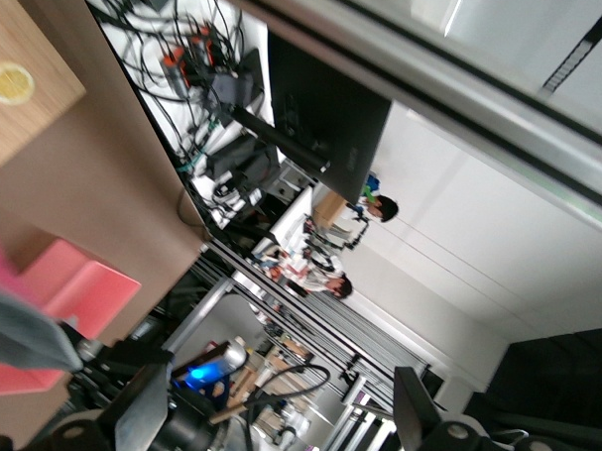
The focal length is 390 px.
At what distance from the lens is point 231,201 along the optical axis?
1.45m

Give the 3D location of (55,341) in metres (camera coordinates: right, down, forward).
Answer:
(-0.237, 0.112, 0.370)

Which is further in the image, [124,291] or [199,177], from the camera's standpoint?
[199,177]

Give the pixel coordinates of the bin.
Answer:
(79,287)

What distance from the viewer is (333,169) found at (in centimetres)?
113.8

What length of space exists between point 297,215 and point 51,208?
1.80m

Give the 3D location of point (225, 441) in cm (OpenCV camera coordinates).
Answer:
(-7.9, 22.7, 40.1)

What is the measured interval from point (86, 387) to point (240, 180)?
38.87 inches

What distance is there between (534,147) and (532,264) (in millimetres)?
3609

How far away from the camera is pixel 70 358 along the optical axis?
379 mm

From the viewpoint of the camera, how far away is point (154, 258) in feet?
4.11

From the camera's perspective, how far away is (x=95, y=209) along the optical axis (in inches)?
34.76

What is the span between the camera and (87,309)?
1.01 metres

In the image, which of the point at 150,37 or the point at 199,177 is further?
the point at 199,177

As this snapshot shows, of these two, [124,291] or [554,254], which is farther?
[554,254]

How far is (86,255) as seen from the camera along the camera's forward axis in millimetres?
839

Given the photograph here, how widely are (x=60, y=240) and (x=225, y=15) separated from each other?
610 mm

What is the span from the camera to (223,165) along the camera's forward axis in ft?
3.95
